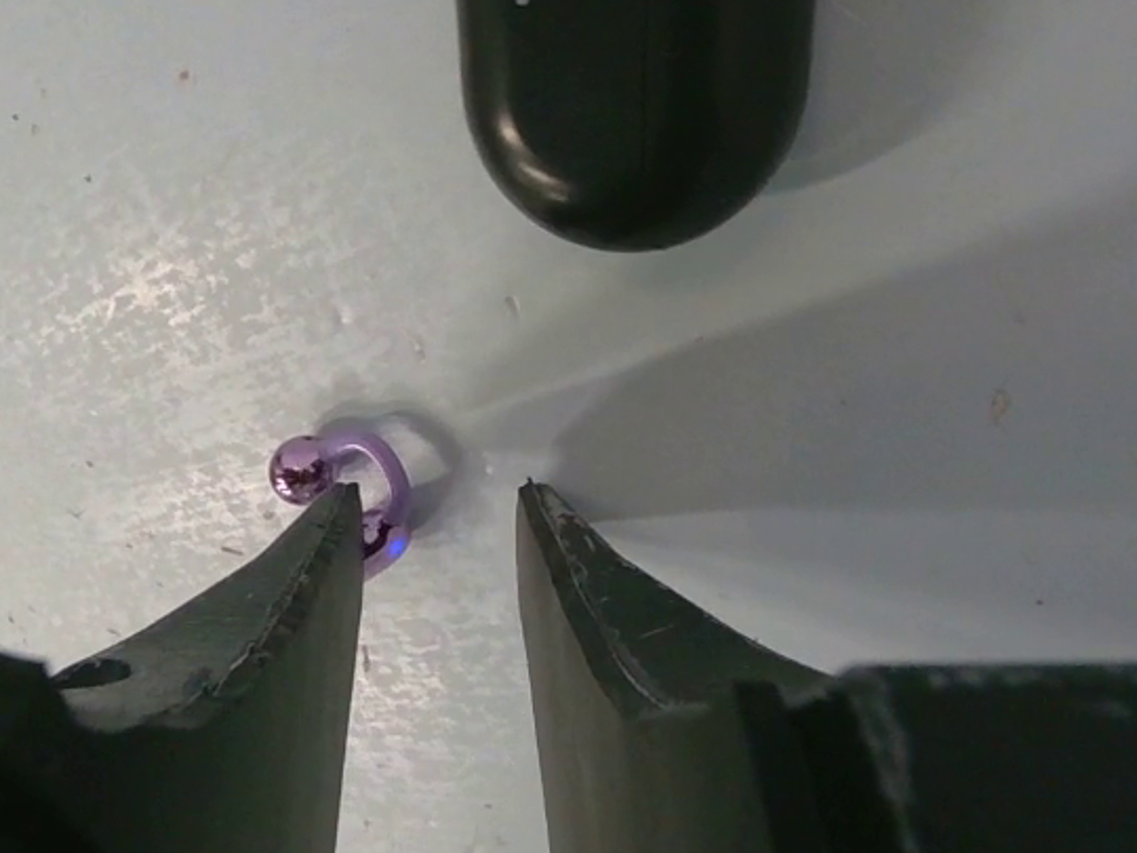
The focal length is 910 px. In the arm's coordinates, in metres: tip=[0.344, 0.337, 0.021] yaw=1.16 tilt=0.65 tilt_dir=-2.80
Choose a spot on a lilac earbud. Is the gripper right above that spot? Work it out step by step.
Lilac earbud: pixel (308, 458)
Going straight down, the gripper lands at: (464, 477)
Offset right in the picture ~ -0.031 m
Offset up in the picture ~ -0.002 m
Picture right, in the arm's axes = (cos(yaw), sin(yaw)) = (cos(1.16), sin(1.16)) = (0.399, 0.917)
Picture up, in the arm's axes = (-sin(yaw), cos(yaw)) = (-0.917, 0.399)
Move = offset right * picture right + offset up * picture up = -0.031 * (0.399, 0.917) + (-0.002) * (-0.917, 0.399) = (-0.011, -0.029) m
Goal = tip + move = (0.344, 0.337) + (-0.011, -0.029) = (0.333, 0.308) m
Distance to move = sqrt((-0.011)**2 + (-0.029)**2) = 0.031 m
Lined up (within 0.02 m)? 0.031 >= 0.02, so no
